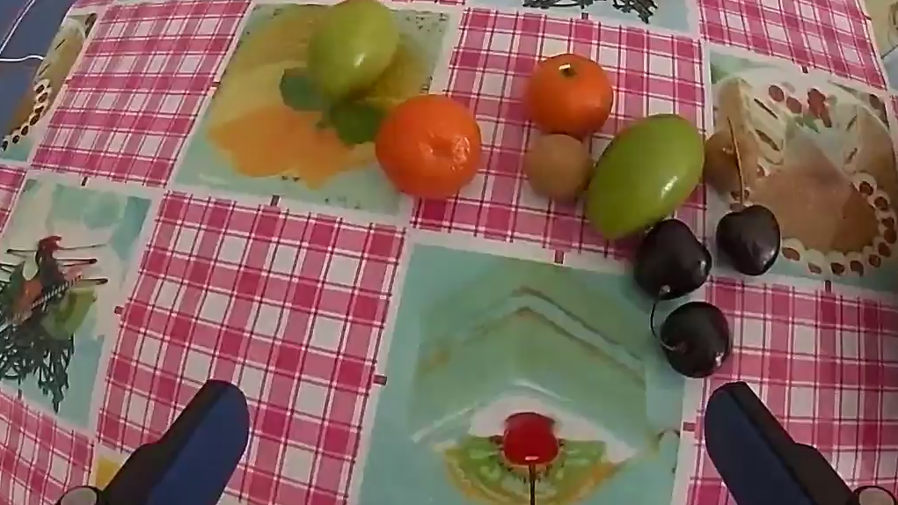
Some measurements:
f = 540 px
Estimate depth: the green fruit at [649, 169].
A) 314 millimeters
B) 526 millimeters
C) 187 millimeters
C
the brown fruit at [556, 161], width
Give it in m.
0.026 meters
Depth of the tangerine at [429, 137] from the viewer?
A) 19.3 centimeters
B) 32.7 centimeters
A
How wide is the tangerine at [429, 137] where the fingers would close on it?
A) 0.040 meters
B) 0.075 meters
A
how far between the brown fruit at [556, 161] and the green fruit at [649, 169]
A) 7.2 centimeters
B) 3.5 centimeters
B
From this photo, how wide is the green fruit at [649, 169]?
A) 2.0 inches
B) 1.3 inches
B
